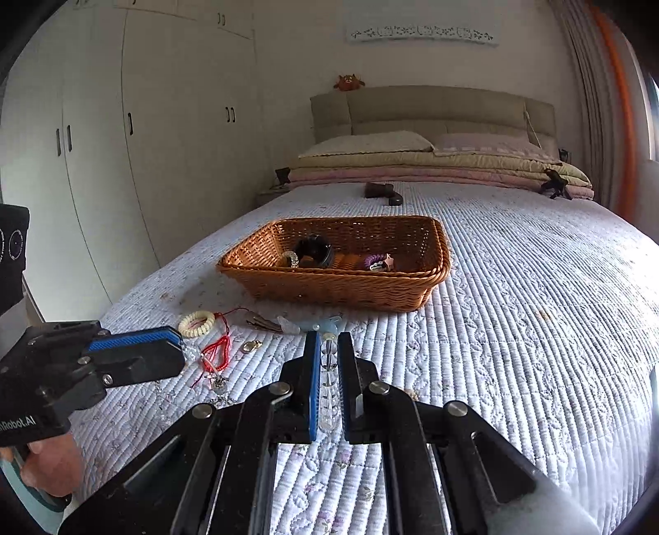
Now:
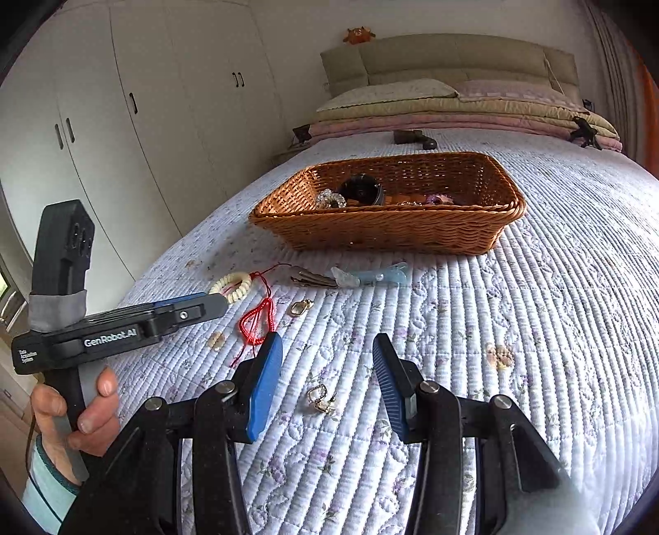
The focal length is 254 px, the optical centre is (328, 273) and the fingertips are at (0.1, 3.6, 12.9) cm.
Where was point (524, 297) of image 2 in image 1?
[442, 350]
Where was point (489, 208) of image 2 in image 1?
[412, 275]
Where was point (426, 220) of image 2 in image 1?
[357, 283]
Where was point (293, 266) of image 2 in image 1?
[249, 311]
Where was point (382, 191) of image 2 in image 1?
[331, 252]
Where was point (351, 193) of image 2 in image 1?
[306, 251]
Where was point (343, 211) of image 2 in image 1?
[292, 270]
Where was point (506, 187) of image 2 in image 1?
[438, 253]
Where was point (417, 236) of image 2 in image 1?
[352, 295]
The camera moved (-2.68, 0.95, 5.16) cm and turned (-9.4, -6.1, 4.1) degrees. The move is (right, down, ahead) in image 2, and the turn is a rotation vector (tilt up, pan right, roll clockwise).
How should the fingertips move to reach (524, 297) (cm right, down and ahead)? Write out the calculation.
In image 1: (442, 350)
Lens distortion: too large to triangulate
Estimated depth ≈ 16.4 cm
Right of the camera ≈ 16.3 cm
Down from the camera ≈ 2.0 cm
From the fingertips = (right, down, depth) - fingertips = (16.3, 2.0, 16.4) - (0.1, 3.6, 12.9) = (16.2, -1.6, 3.5) cm
If I closed now, would that point be between the fingertips? no
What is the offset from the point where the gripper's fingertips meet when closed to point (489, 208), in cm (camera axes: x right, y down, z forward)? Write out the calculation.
In image 1: (412, 275)
Lens distortion: too large to triangulate
Estimated depth ≈ 16.7 cm
Right of the camera ≈ 12.8 cm
Down from the camera ≈ -5.2 cm
From the fingertips = (right, down, depth) - fingertips = (12.8, -5.2, 16.7) - (0.1, 3.6, 12.9) = (12.7, -8.8, 3.8) cm
If I closed now, would that point be between the fingertips? no
